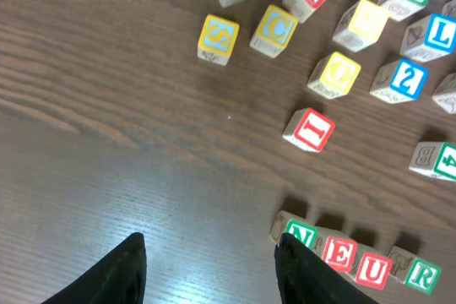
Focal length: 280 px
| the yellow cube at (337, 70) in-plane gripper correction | right 11.5 centimeters, then up 3.0 centimeters |
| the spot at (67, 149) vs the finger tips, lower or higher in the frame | higher |
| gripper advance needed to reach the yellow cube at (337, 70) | 18.1 centimeters |
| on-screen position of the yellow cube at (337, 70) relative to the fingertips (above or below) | above |
